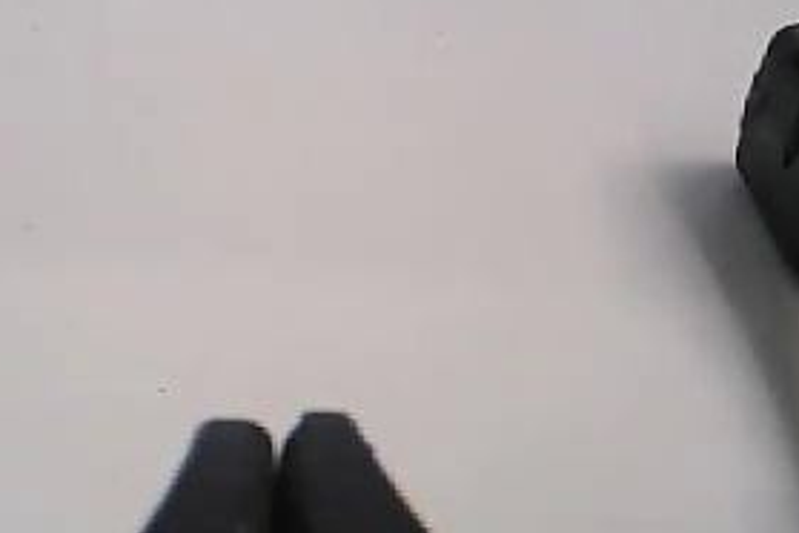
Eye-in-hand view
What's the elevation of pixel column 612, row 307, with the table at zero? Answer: 0.0 cm.
